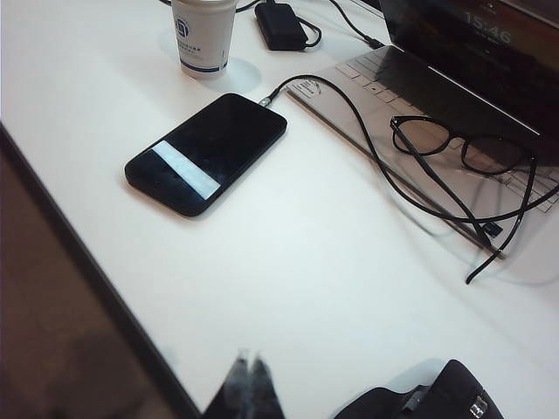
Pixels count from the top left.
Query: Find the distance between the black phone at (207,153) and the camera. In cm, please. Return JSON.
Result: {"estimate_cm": 37.0}
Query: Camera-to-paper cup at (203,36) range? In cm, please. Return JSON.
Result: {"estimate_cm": 41.5}
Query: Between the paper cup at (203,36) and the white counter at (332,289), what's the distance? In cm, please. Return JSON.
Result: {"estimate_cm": 29.1}
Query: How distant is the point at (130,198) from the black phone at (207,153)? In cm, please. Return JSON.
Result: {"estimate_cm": 8.0}
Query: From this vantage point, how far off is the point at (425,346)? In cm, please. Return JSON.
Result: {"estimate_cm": 29.1}
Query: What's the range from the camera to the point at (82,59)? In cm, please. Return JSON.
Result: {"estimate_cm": 44.9}
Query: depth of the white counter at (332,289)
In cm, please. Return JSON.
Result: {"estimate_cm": 30.9}
